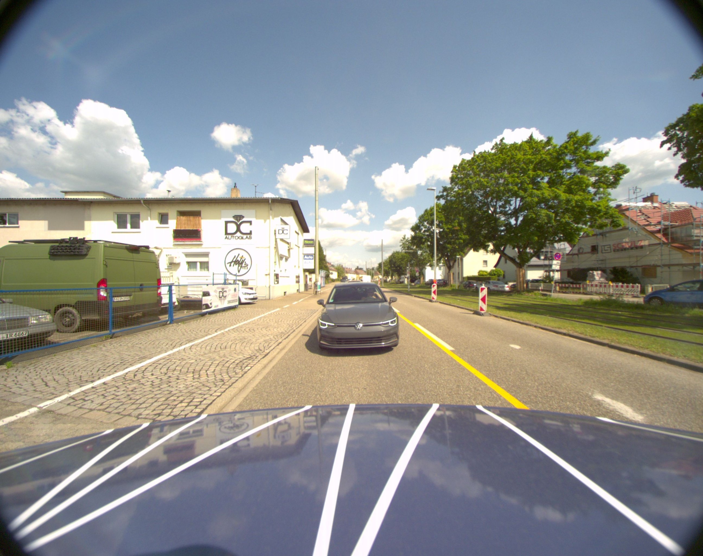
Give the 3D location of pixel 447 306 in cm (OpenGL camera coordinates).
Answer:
(563, -153, -1464)

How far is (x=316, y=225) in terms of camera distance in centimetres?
2347

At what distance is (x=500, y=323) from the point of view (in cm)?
966

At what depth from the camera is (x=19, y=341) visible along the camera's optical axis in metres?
4.73

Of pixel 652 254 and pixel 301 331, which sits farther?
pixel 652 254

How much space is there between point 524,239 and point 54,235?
35162 millimetres

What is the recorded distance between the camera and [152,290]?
830 cm

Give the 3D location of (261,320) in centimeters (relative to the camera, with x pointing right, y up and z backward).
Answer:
(-363, -156, -978)

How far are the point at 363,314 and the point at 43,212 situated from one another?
26.5 metres

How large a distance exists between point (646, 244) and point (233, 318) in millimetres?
36208

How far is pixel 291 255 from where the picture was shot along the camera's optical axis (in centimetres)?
2284

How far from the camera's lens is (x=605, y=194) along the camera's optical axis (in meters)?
19.2

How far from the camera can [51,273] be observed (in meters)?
6.64

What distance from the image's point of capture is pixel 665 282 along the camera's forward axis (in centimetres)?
2313

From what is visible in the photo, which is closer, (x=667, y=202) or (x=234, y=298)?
(x=234, y=298)

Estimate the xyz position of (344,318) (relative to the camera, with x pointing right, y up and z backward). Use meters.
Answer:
(-0.17, -0.78, -5.20)

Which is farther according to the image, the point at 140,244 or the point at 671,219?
the point at 671,219

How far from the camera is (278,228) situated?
18033 millimetres

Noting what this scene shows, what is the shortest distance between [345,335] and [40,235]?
26.5 m

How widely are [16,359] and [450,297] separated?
2202 cm

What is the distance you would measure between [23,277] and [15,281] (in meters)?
0.23

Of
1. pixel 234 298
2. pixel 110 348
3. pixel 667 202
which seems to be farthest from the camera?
pixel 667 202

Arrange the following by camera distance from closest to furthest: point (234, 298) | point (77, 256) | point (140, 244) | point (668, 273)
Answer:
point (77, 256) → point (234, 298) → point (140, 244) → point (668, 273)
